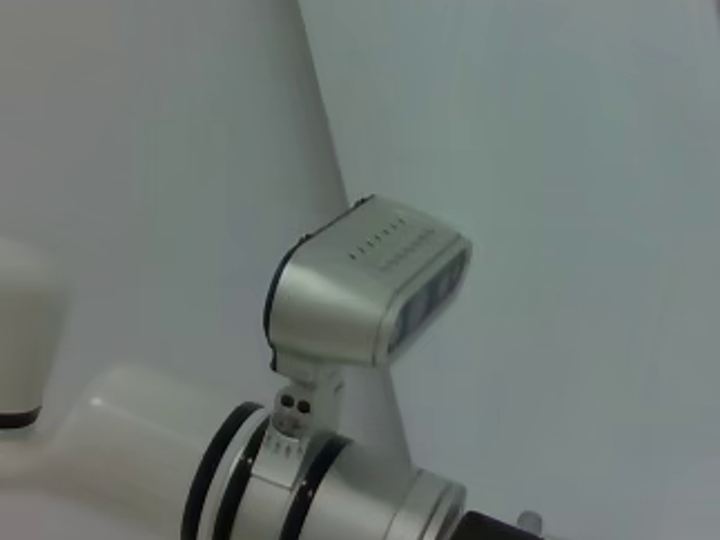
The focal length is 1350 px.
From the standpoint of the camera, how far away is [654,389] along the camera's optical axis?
0.793m

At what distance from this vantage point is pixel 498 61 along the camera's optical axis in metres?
0.844

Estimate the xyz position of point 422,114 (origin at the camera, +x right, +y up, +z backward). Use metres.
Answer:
(0.043, 0.107, -0.928)

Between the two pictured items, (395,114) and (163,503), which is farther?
(395,114)

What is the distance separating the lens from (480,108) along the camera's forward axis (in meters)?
0.872

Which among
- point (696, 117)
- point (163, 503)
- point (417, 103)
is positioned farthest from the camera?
point (417, 103)

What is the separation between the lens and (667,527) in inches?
31.94

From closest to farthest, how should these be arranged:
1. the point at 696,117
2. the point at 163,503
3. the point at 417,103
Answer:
the point at 163,503 → the point at 696,117 → the point at 417,103

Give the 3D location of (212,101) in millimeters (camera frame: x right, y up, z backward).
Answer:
(-112, 128, -1030)

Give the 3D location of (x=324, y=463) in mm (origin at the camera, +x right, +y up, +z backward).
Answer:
(-13, -71, -497)

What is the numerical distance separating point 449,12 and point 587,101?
0.138 meters

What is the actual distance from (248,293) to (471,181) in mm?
231

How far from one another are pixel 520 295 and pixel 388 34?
20.9 centimetres

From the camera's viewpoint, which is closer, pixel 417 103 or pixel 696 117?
pixel 696 117

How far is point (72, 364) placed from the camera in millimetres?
989

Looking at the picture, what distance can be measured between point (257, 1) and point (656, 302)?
1.421 ft

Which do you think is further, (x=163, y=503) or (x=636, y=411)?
(x=636, y=411)

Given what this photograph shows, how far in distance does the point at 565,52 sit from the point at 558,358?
0.653 ft

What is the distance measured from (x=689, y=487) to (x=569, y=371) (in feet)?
0.362

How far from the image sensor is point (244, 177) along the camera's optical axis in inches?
41.06

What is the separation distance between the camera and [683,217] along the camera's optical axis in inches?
29.13

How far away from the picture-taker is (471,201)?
90.3 centimetres

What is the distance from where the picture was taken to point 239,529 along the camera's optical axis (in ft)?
1.632
